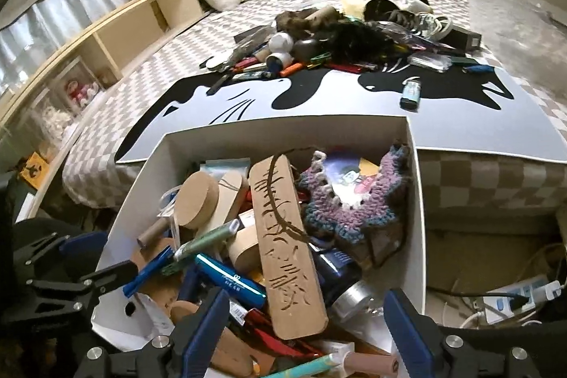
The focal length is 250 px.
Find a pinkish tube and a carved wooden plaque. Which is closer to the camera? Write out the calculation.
Pinkish tube: pixel (368, 364), depth ≈ 17.2 cm
Carved wooden plaque: pixel (287, 247), depth ≈ 20.3 cm
Depths: 17.2 < 20.3
Closer to the camera: pinkish tube
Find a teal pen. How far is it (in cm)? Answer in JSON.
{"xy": [293, 372], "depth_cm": 17.3}
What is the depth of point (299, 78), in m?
0.382
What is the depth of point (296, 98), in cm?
33.3
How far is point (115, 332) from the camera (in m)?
0.206
